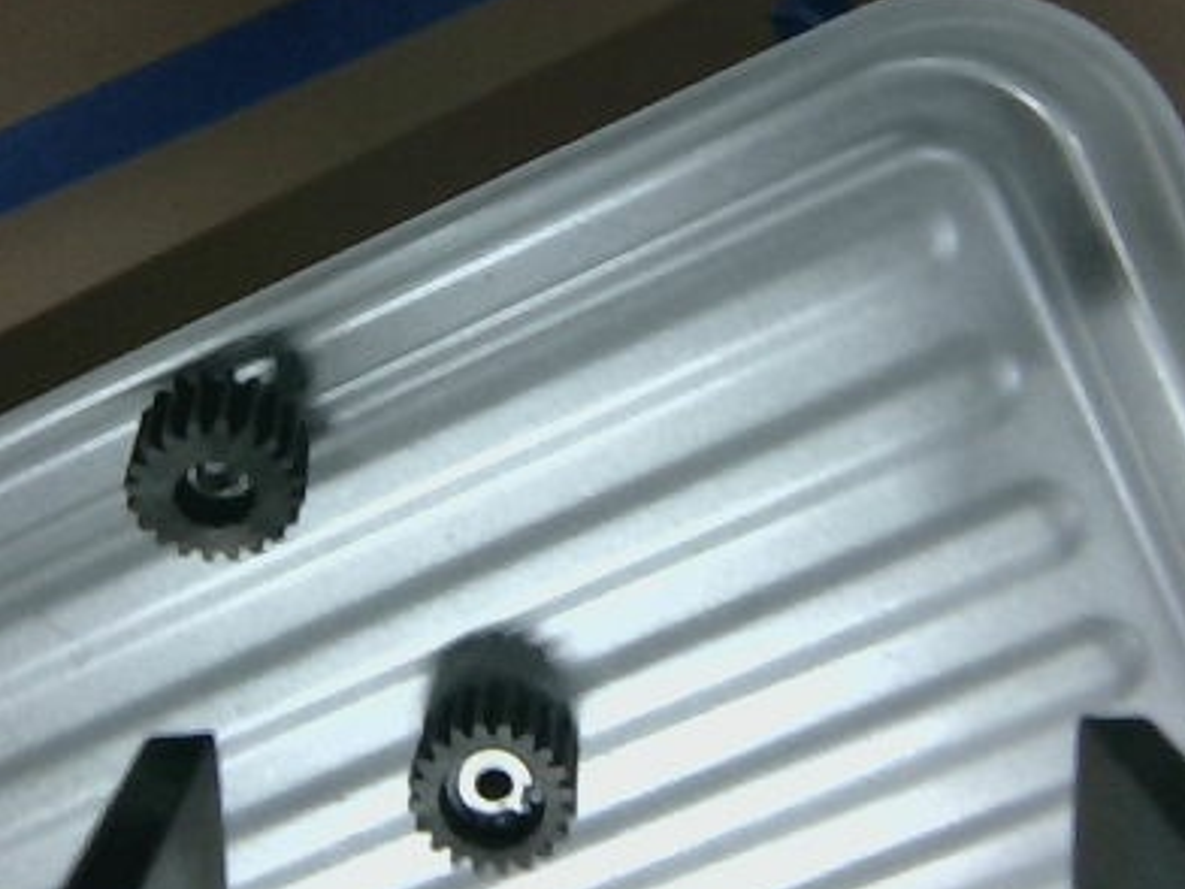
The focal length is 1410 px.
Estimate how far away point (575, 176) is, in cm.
17.4
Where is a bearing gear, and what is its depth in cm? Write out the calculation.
Location: (216, 476)
Opposite edges: (196, 552), (244, 380)
Span in pixels = √((244 − 196)² + (552 − 380)²) = 179 px
Physical span ≈ 2.2 cm
Depth = focal length × physical span / span in pixels = 1410 × 2.2 / 179 = 17.3 cm
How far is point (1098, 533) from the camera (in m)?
0.183
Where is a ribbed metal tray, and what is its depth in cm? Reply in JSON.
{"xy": [841, 400], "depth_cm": 18.2}
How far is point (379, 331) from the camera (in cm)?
18.3
